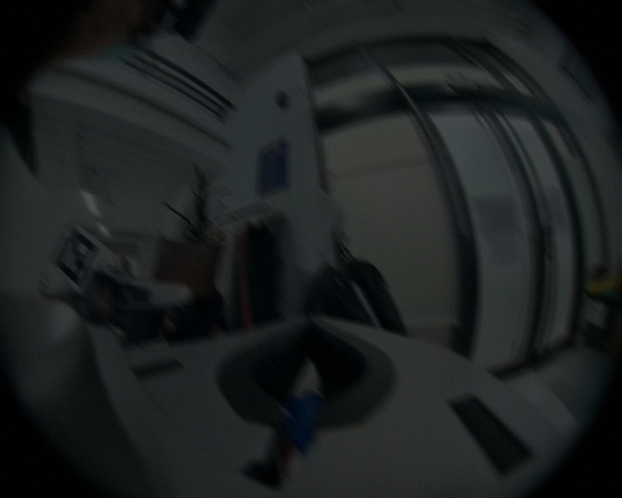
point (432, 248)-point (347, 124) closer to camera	point (432, 248)
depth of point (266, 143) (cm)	111.5
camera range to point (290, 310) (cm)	50.7
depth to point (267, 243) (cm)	63.0
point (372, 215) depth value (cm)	103.0
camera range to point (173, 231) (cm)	62.3
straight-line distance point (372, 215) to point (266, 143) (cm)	109.3
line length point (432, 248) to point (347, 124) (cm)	135.3
